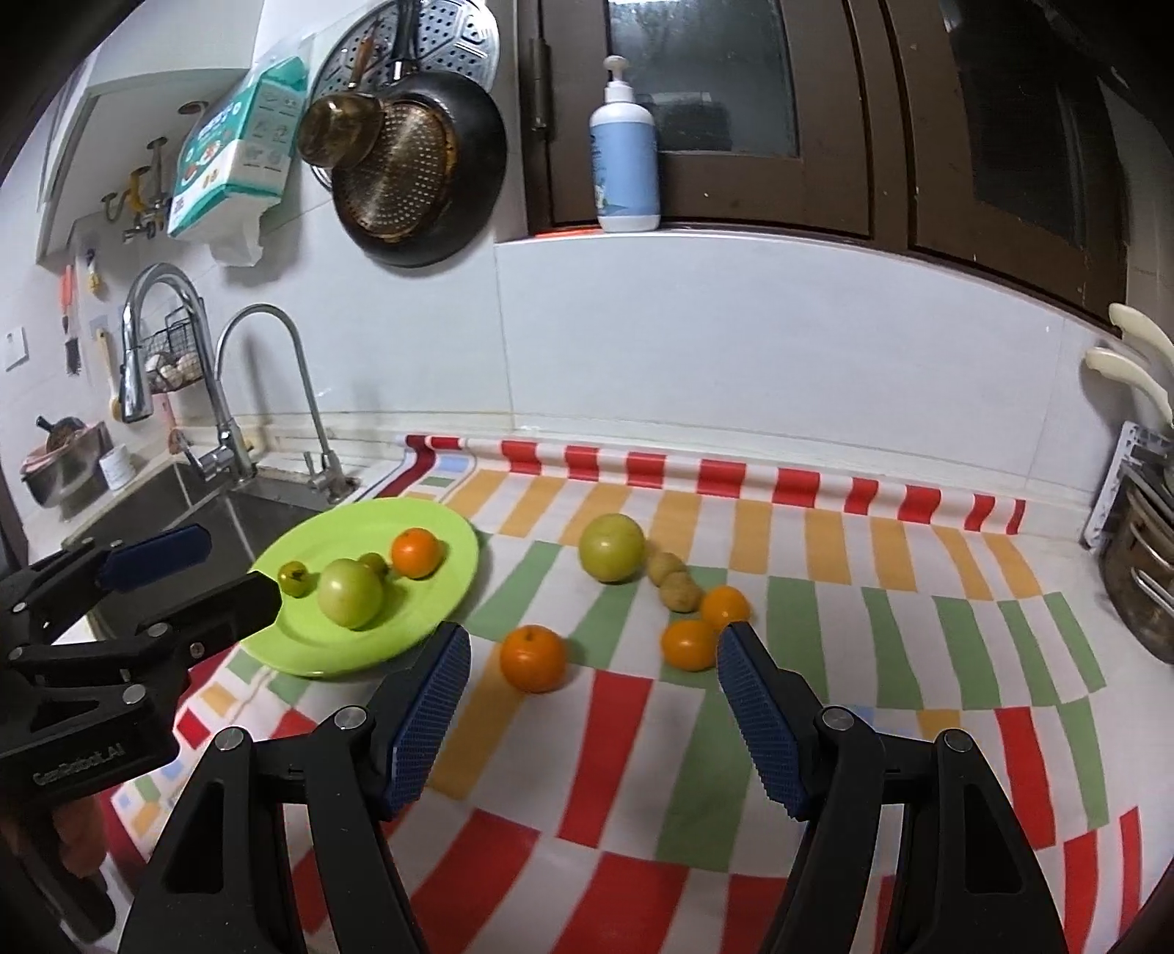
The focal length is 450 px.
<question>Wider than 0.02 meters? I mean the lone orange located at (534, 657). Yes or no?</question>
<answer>yes</answer>
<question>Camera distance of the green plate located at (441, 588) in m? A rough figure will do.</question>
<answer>0.32 meters</answer>
